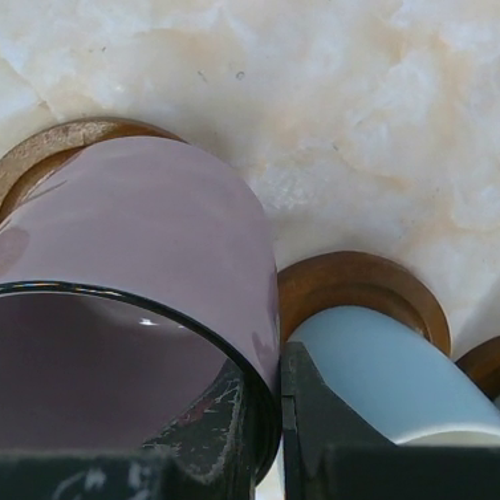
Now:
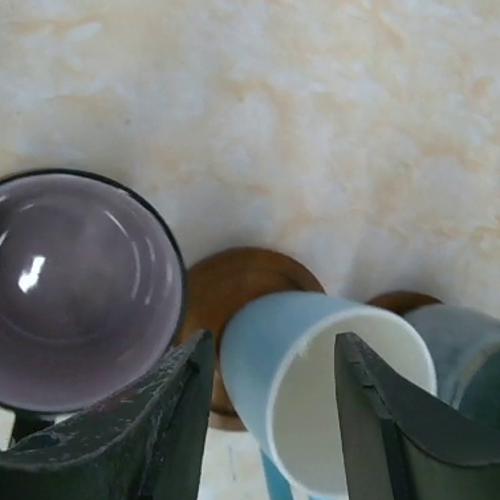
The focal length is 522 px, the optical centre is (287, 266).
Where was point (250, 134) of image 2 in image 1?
[398, 108]
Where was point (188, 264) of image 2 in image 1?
[285, 264]
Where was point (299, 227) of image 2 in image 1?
[434, 237]
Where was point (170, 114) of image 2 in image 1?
[297, 70]
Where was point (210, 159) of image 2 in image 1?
[338, 136]
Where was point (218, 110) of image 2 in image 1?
[362, 71]
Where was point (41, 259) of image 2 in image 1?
hidden
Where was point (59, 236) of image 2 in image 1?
hidden
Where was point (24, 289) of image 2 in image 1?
hidden
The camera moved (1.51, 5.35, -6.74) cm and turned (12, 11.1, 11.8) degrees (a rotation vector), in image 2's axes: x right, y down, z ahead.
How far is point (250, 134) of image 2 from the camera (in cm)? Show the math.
Same point in image 1: (398, 108)
Lens distortion: small
Corrected for the turn = (398, 108) rotated by (-12, -11.1, -11.8) degrees = (272, 215)
Parallax in y = 215 - 134 = 81 px
Pixels from centre = 215 - 266 = -51 px
Depth = (focal length * move down - pixels from centre * move ahead) / parallax = (522 * 5.35 - (-51) * (-6.74)) / 81 = (2792.7 - 343.74) / 81 = 2448.96 / 81 = 30.2 cm
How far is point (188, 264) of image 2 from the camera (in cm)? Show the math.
Same point in image 1: (285, 264)
Lens distortion: small
Corrected for the turn = (285, 264) rotated by (-12, -11.1, -11.8) degrees = (193, 387)
Parallax in y = 387 - 264 = 123 px
Pixels from centre = 387 - 266 = 121 px
Depth = (focal length * move down - pixels from centre * move ahead) / parallax = (522 * 5.35 - 121 * (-6.74)) / 123 = (2792.7 - (-815.54)) / 123 = 3608.24 / 123 = 29.3 cm
